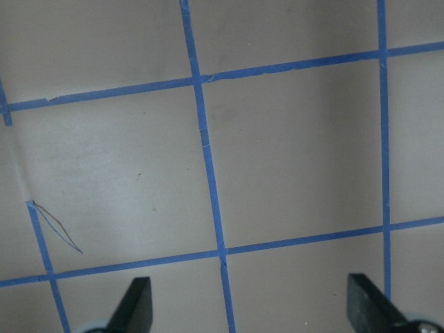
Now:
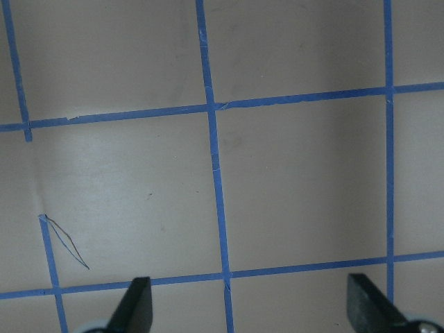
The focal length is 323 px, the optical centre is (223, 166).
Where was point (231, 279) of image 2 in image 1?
[227, 256]
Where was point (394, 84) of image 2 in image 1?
[387, 47]
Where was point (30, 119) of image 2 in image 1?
[8, 102]
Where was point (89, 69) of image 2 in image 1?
[65, 45]
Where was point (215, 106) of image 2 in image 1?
[201, 79]
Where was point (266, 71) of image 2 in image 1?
[252, 39]
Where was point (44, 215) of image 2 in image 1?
[31, 201]
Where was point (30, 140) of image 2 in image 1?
[10, 124]
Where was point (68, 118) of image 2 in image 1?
[47, 99]
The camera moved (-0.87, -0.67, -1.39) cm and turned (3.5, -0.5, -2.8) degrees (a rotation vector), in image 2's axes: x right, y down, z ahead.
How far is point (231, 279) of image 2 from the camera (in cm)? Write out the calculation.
Match in image 1: (227, 256)
Lens distortion: small
Without the rotation = (227, 256) rotated by (-3.5, 0.5, 2.8) degrees = (225, 278)
Shift in x = 225 − 231 = -6 px, too small to triangulate
Estimated depth ≈ 46.9 cm
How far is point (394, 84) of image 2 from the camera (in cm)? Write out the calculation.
Match in image 1: (387, 47)
Lens distortion: small
Without the rotation = (387, 47) rotated by (-3.5, 0.5, 2.8) degrees = (392, 76)
Shift in y = 76 − 84 = -8 px, too small to triangulate
Estimated depth ≈ 42.7 cm
